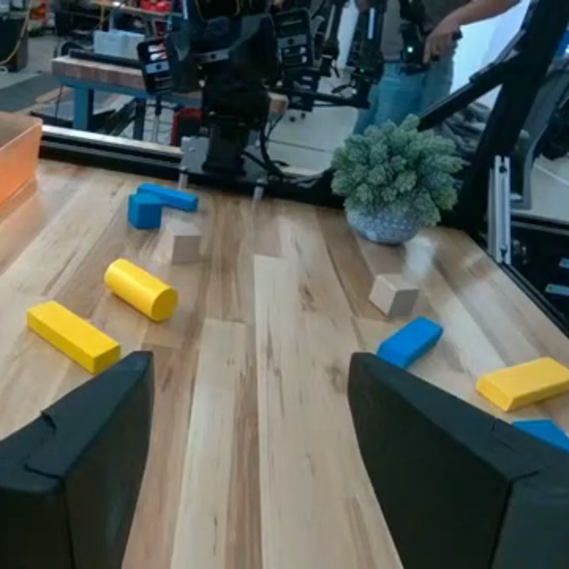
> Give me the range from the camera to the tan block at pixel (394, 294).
Looks like 478 mm.
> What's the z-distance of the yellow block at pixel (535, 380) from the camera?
It's roughly 402 mm from the lens.
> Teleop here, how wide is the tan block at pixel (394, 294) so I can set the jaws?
Somewhere near 41 mm.
